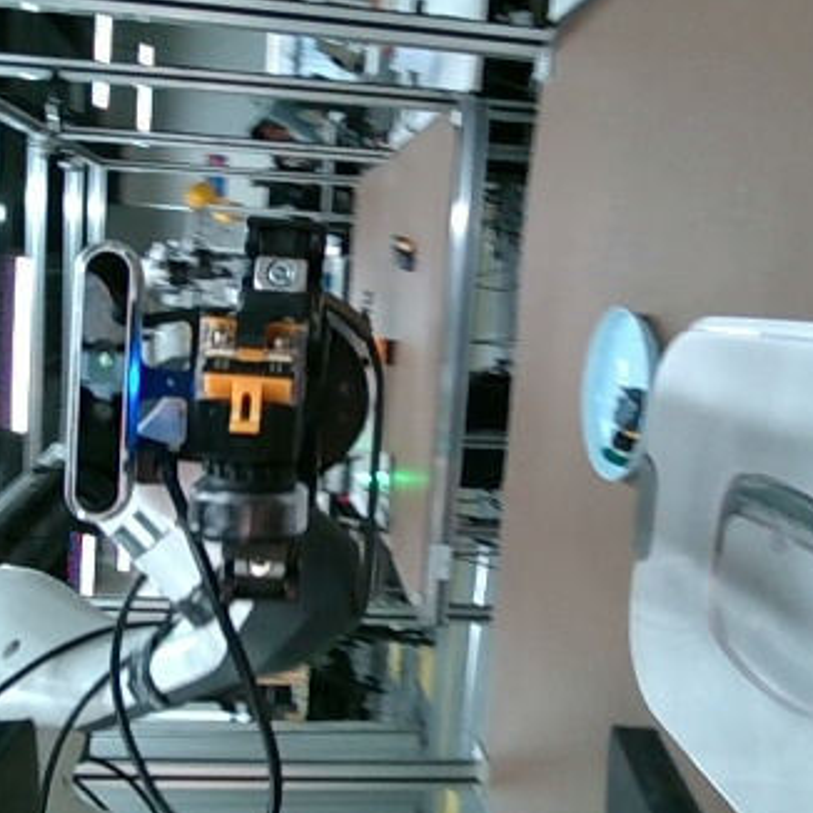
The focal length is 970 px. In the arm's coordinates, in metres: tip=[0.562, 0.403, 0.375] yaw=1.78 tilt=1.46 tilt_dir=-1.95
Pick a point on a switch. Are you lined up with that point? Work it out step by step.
Switch: at (245, 387)
Going straight down, the gripper lands: right of the picture
Offset right in the picture ≈ -0.150 m
Offset up in the picture ≈ 0.145 m
Picture right, in the arm's axes = (cos(yaw), sin(yaw)) = (cos(1.78), sin(1.78)) = (-0.208, 0.978)
Picture up, in the arm's axes = (-sin(yaw), cos(yaw)) = (-0.978, -0.208)
Move = offset right × picture right + offset up × picture up = -0.150 × (-0.208, 0.978) + 0.145 × (-0.978, -0.208) = (-0.111, -0.177) m
Goal = tip + move = (0.562, 0.403) + (-0.111, -0.177) = (0.451, 0.226) m
Length of the move = √((-0.111)² + (-0.177)²) = 0.209 m
Lined up (within 0.02 m)? 0.209 ≥ 0.02, so no
